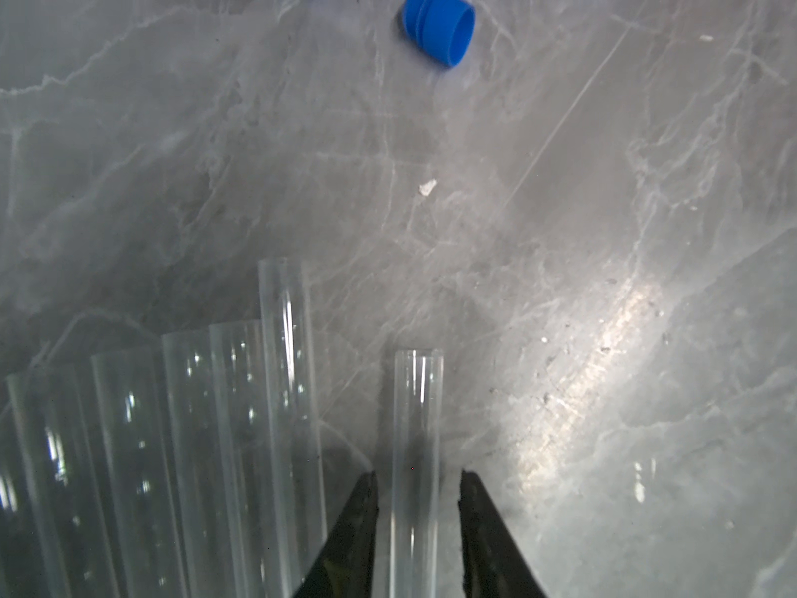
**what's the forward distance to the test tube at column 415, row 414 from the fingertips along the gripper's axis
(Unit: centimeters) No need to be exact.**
about 2 centimeters

